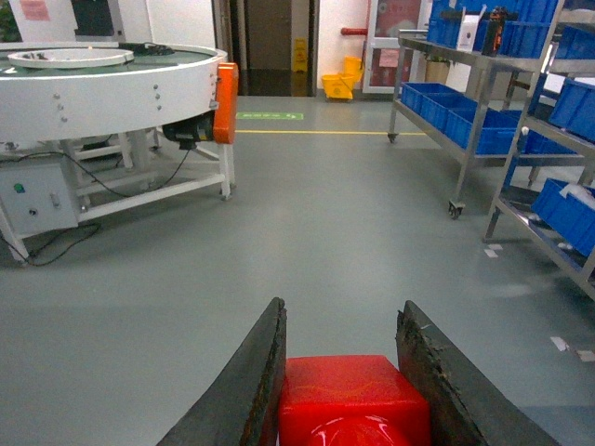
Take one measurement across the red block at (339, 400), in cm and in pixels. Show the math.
Physical size ≈ 3.1 cm
Opposite edges: (280, 400), (425, 400)
Size in the image = 425 - 280 = 145 px
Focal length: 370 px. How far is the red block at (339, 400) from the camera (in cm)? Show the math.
Distance = focal length · physical size / size in the image = 370 · 3.1 / 145 = 7.9 cm
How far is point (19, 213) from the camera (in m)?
1.68
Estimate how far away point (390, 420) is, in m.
0.08
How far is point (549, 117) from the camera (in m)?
1.68
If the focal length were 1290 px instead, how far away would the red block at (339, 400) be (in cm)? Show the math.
Distance = focal length · physical size / size in the image = 1290 · 3.1 / 145 = 27.6 cm
